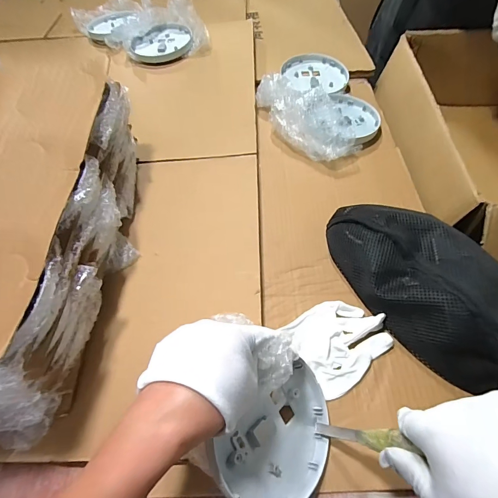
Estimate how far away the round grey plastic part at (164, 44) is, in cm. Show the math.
Edge pixels: (128, 51), (192, 38)
True size ≈ 14.5 cm
Apparent size = √((192 − 128)² + (51 − 38)²) = 65 px
Focal length ≈ 330 px
Depth = focal length × true size ÷ apparent size = 330 × 14.5 ÷ 65 = 73.6 cm
